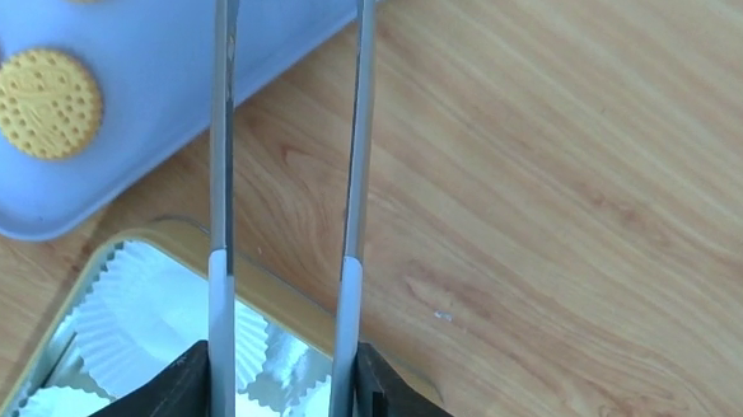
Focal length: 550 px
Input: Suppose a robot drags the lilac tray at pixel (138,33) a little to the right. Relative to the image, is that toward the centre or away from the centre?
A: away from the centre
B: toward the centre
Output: B
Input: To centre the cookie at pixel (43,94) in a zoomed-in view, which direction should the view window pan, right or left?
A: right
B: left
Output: B
